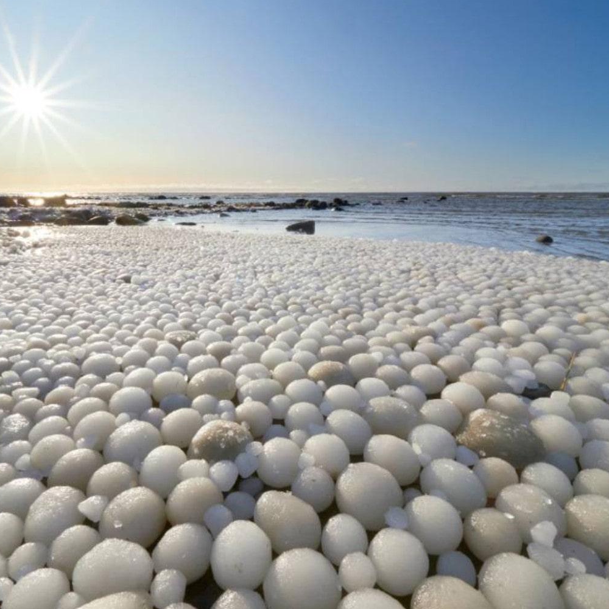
- how far away is the rock at 501,438 from the camera in this shot
In inches, please. Return JSON.
- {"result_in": 29.4}
- Estimate the camera's range to the surface at 587,525. In inches, please. Return JSON.
- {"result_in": 24.1}
- Q: distance between the surface at 172,473 and the rock at 501,438? In inches, please. Return JSON.
- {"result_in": 20.2}
